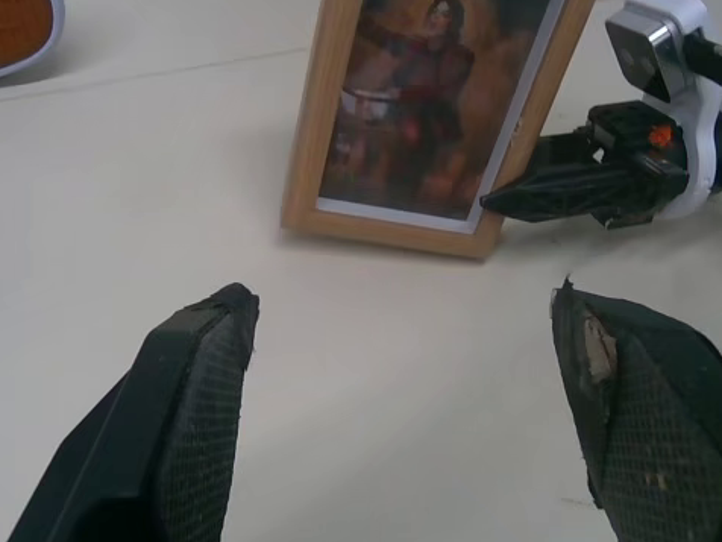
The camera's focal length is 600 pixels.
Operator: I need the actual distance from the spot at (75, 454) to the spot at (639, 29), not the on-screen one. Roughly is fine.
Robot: 0.29 m
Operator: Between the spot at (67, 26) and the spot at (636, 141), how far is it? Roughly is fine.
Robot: 0.36 m
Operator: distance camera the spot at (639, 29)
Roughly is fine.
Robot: 0.27 m
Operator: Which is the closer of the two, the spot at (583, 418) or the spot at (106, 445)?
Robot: The spot at (106, 445)
